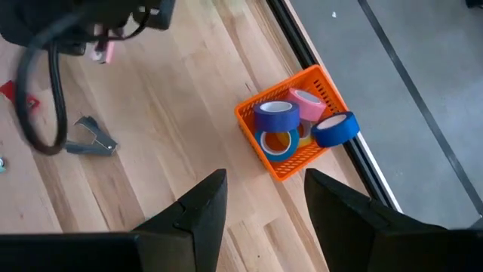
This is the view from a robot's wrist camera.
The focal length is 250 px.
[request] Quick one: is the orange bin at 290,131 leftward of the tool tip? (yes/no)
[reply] no
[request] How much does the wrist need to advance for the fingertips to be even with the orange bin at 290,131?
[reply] 0.212 m
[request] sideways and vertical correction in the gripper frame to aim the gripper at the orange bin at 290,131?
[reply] right: 0.049 m and down: 0.054 m
